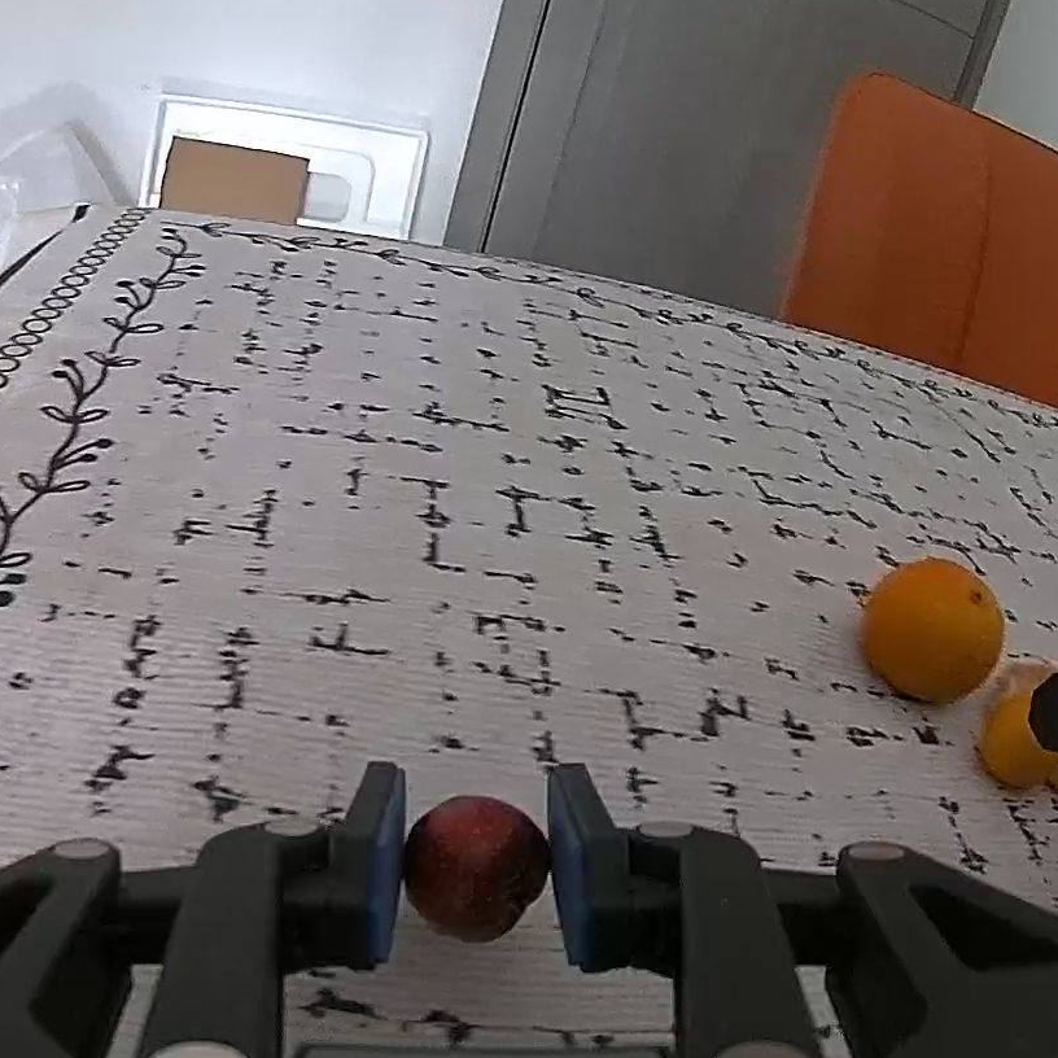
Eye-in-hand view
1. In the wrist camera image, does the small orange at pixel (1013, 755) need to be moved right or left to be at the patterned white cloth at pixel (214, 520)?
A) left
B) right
A)
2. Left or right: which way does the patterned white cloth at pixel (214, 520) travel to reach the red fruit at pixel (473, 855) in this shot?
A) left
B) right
B)
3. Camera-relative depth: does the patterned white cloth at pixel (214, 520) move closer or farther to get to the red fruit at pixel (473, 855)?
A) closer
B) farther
A)
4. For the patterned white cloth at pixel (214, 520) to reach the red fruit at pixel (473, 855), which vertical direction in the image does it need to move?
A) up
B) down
B)
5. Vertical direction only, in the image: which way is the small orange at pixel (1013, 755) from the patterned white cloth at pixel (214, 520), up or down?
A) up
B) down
B)
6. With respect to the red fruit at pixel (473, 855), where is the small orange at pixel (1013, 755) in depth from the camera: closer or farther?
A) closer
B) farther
B)
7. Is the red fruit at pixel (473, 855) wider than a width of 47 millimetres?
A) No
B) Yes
A)
